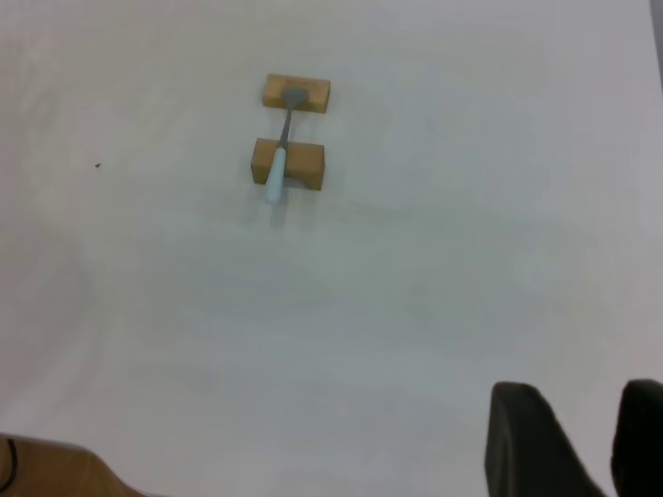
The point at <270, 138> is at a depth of 58.9 cm.
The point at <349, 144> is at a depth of 58.6 cm.
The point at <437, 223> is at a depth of 54.5 cm.
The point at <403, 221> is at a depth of 54.6 cm.
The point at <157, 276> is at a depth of 51.8 cm.
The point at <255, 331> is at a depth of 49.6 cm.
